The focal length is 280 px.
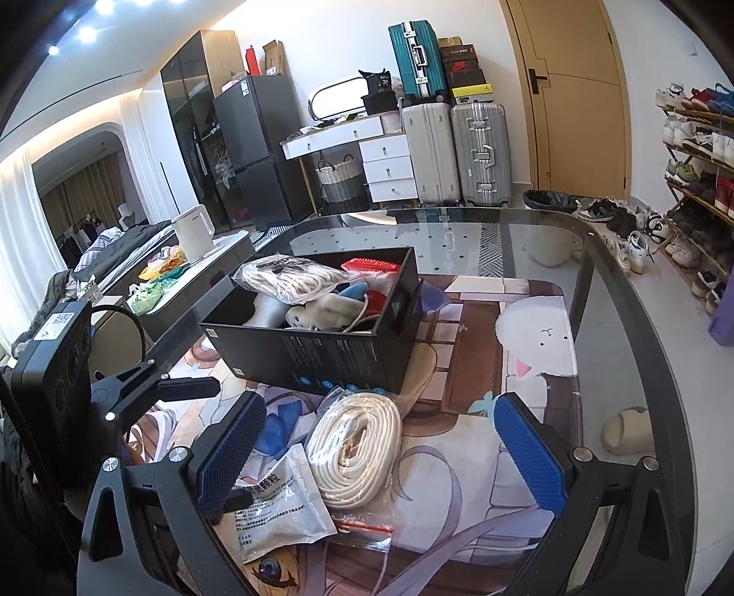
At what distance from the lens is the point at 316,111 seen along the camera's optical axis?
190.9cm

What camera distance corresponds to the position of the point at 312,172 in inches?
85.32

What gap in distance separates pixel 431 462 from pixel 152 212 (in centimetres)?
410.6

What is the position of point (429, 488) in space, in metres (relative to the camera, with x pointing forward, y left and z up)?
(0.152, -0.030, -0.107)

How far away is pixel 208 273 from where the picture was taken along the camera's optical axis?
0.937 metres

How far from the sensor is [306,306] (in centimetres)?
22.9

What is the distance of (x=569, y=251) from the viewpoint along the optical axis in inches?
13.76

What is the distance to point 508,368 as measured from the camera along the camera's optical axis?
0.212 meters

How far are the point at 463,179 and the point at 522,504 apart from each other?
1.884 m

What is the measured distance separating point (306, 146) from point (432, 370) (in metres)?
2.160

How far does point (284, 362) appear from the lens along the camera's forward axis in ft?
0.693

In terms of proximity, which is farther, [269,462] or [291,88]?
[291,88]

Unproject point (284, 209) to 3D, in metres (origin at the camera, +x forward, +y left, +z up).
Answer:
(2.204, 0.831, 0.935)

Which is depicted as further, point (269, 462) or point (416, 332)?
point (416, 332)

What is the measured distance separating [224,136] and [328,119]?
3.335 ft

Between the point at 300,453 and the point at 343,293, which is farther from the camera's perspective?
the point at 343,293

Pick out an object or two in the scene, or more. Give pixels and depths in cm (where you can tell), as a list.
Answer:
- black box (334, 353): 18.4 cm
- anime-print mat (458, 458): 16.3 cm
- slipper (629, 428)
- silver printed pouch (275, 509): 14.1 cm
- glass table (619, 284)
- clear bag (358, 453)

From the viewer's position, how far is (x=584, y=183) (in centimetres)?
165.5
